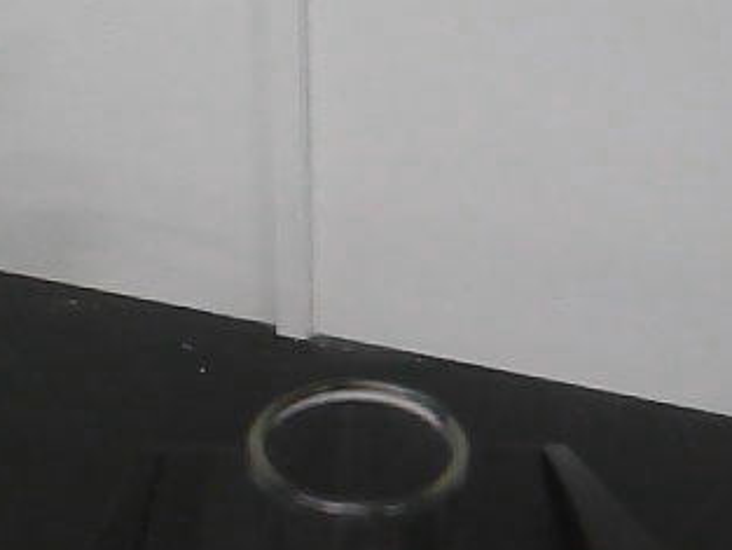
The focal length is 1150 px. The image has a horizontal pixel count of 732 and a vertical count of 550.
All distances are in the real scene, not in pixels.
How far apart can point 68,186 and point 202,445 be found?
0.29 meters

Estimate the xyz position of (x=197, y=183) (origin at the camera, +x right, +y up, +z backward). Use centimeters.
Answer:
(-13.1, 7.1, -89.6)

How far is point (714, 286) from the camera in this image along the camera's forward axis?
0.77 m

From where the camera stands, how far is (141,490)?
0.11 m

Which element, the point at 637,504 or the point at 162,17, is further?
the point at 162,17

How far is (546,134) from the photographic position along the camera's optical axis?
2.540 feet

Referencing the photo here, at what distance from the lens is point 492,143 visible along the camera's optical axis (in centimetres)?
79.1

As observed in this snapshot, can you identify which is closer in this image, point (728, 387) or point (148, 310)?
point (728, 387)

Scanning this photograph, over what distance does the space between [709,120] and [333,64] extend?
258 mm

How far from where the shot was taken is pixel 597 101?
2.467 feet

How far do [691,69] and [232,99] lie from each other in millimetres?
329

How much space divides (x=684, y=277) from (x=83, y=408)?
41.9 cm

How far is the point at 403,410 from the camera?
10.7cm

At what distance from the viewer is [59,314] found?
0.94 metres

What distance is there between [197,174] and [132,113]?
0.07 m

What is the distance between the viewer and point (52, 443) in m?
0.77

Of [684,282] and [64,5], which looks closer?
[684,282]

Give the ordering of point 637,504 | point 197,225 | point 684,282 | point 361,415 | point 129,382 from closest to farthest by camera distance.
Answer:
point 361,415
point 637,504
point 684,282
point 129,382
point 197,225

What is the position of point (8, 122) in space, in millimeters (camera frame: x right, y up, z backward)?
(-294, 125, -943)

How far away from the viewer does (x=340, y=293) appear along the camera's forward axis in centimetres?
88.6

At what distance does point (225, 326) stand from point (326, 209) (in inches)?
5.28

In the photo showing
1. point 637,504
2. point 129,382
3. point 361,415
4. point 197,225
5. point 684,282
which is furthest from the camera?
point 197,225

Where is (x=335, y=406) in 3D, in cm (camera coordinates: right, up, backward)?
(-0.3, -1.2, -10.8)
